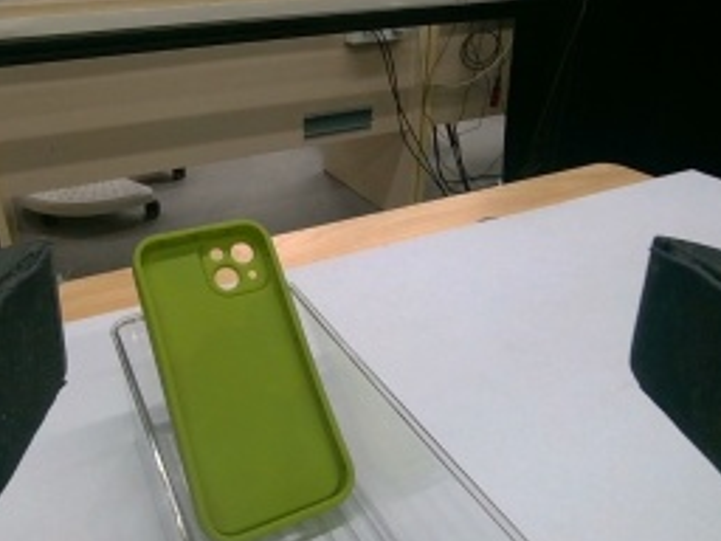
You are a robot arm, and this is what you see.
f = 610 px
Could you tell me whether the green case would fit into a gap 4 centimeters wide? True or false?
False
What is the true 3D distance from the green case seen at (268,469) to the tray seen at (418,514) (cm)?
7.5
In the real world, how long is the green case (cm)?
15.1
What's the distance to the tray seen at (418,514) from the camera position (cm)?
29.0
